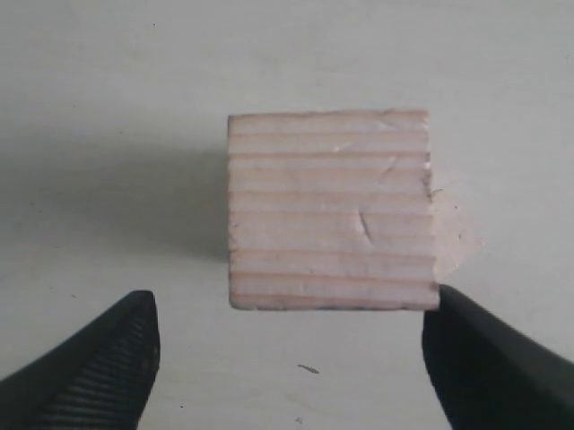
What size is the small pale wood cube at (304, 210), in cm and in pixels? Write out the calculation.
Real span ~ 4.5 cm
Edge pixels: (229, 212), (430, 209)
Span in pixels = sqrt((430 - 229)**2 + (212 - 209)**2) = 201 px
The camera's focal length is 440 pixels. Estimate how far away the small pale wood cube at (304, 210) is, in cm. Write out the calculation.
Depth = focal length * real span / span in pixels = 440 * 4.5 / 201 = 9.9 cm
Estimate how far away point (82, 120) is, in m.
0.313
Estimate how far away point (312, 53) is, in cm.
30.8
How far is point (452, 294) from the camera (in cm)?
11.0
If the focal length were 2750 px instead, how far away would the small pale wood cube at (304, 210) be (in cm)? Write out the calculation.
Depth = focal length * real span / span in pixels = 2750 * 4.5 / 201 = 61.6 cm
